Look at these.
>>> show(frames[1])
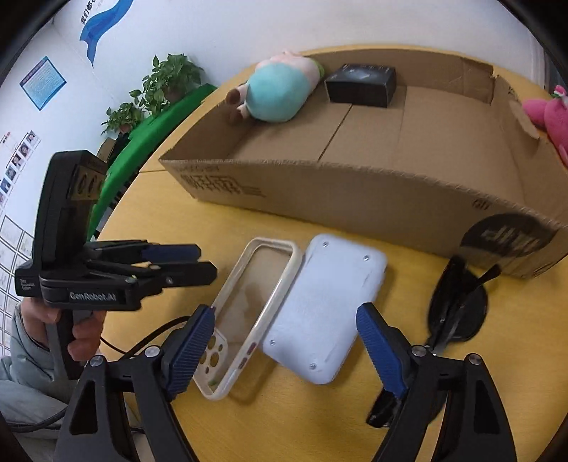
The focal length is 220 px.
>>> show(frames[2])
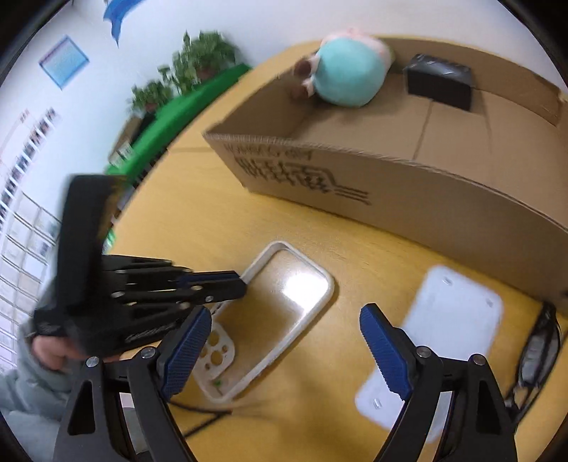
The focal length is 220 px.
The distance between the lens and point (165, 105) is 134.1 cm.
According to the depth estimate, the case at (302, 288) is 17.5 cm from the camera.
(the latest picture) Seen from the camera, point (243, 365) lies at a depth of 16.4 cm.
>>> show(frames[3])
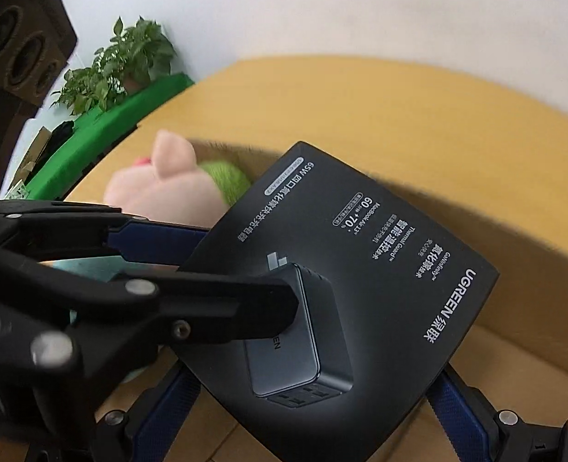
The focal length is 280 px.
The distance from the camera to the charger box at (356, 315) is 10.0 cm.
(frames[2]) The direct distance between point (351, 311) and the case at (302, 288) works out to 4.5 cm.
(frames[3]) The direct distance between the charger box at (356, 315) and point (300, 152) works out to 8.5 cm.
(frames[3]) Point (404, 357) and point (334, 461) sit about 4.8 cm from each other.
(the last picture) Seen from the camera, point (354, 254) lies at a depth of 11.2 cm.
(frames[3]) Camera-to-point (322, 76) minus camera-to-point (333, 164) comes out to 33.3 cm.
